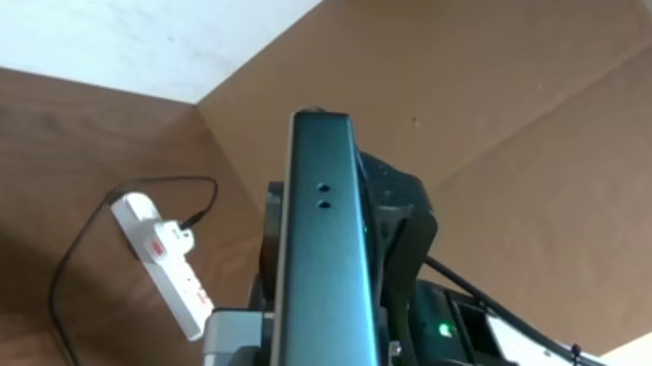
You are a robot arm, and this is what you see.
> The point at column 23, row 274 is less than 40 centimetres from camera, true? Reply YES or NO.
NO.
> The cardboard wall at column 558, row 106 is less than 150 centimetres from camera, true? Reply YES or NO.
YES.
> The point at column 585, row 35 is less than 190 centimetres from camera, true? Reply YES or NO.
YES.
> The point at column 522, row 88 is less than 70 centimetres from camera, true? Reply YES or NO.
NO.
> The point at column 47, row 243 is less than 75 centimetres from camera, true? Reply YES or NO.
YES.
